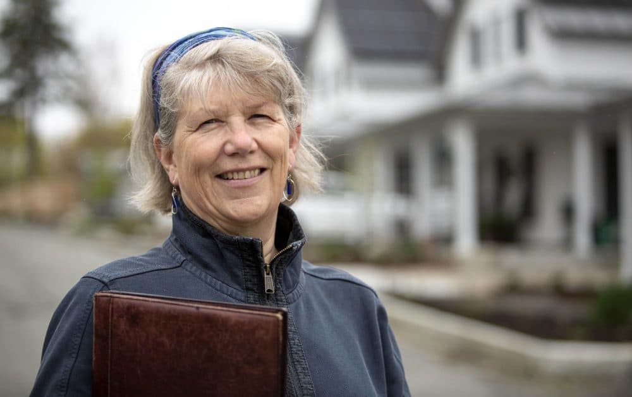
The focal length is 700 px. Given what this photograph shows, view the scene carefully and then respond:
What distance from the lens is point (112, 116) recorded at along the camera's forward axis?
1661 inches

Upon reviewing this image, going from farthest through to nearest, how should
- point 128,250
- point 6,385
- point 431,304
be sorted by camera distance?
point 128,250, point 431,304, point 6,385

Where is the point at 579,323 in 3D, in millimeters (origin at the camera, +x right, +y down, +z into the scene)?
(3295, 1567, 8688)

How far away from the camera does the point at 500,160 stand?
1947 cm

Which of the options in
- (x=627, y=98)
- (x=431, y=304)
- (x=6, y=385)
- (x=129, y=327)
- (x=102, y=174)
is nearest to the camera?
(x=129, y=327)

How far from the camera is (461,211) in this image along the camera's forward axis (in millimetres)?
15594

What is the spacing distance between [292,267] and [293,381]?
326mm

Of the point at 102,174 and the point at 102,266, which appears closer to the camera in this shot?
the point at 102,266

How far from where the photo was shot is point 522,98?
15250 mm

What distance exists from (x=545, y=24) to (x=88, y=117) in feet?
98.6

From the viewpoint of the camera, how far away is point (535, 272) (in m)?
14.0

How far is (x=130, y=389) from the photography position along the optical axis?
1513mm

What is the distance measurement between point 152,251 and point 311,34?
28.1 m

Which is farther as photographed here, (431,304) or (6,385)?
(431,304)

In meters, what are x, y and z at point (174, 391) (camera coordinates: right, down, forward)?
(-0.30, 0.41, 1.49)

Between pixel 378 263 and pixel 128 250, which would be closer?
pixel 378 263

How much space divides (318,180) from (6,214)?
1611 inches

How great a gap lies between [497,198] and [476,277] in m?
7.10

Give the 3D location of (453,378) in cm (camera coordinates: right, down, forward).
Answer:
(140, 183, 706)

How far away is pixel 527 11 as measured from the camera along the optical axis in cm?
1698

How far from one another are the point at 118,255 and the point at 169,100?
693 inches

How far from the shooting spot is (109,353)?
5.01ft

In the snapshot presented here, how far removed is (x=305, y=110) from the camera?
2191mm
